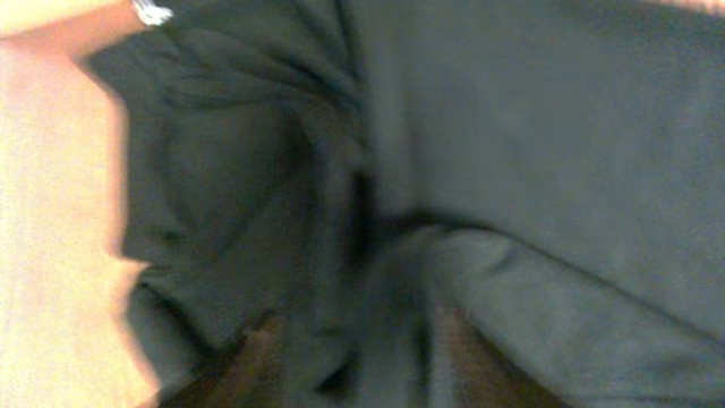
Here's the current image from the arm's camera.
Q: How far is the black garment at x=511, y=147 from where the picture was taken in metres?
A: 0.232 m.
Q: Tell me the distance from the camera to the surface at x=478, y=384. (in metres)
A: 0.071 m.
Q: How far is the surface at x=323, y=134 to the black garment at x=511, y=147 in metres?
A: 0.128 m.
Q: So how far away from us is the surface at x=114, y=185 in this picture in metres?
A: 0.343 m.
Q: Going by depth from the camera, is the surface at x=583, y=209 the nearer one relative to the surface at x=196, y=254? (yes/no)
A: Yes.
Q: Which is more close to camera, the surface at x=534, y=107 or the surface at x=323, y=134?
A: The surface at x=534, y=107.
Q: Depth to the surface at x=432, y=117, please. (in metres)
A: 0.248 m.
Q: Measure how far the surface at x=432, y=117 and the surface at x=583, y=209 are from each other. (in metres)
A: 0.108 m.
